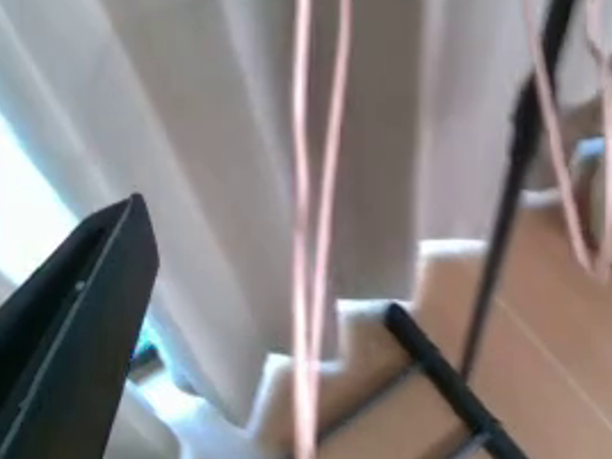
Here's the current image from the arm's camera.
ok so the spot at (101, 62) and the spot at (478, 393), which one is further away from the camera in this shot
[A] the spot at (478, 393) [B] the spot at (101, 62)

A

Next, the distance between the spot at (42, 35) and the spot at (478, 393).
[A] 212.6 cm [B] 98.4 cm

B

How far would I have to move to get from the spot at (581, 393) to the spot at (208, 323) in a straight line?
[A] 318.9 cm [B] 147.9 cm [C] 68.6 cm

C

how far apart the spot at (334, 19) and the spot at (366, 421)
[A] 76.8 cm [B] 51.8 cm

A

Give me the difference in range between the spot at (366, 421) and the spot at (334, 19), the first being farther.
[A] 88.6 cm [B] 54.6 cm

B

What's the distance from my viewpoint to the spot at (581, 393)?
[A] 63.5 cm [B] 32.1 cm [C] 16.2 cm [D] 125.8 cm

D

